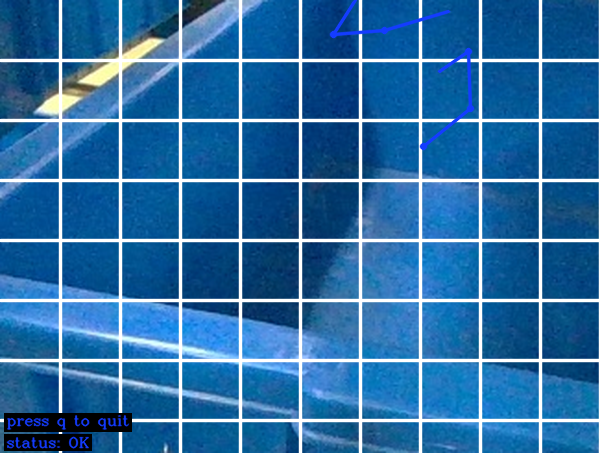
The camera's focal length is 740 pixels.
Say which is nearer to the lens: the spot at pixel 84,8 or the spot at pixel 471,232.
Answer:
the spot at pixel 471,232
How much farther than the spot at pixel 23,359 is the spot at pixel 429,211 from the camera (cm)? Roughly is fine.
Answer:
41 centimeters
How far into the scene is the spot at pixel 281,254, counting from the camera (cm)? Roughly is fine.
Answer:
53 centimeters
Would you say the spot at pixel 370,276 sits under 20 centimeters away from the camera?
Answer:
no
